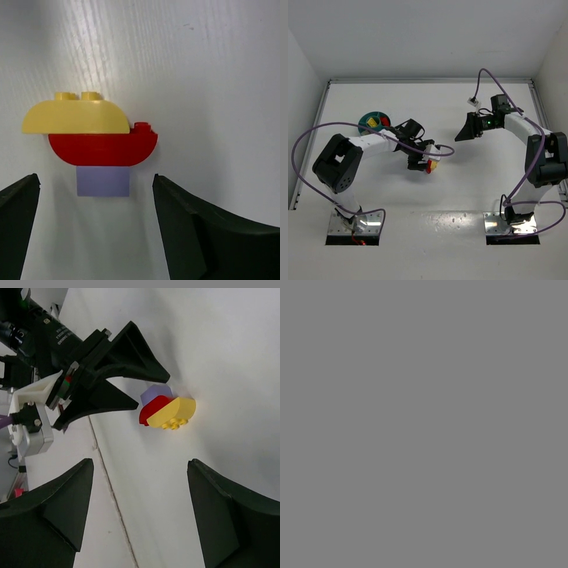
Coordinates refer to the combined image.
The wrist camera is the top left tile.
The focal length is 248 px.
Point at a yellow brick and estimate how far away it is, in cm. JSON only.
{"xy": [75, 117], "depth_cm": 14.2}
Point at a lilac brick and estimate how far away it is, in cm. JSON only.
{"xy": [103, 181], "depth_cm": 14.9}
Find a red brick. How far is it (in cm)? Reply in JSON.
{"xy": [103, 146], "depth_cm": 14.5}
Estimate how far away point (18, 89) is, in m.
0.17
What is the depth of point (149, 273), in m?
0.19
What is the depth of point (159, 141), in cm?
17.0
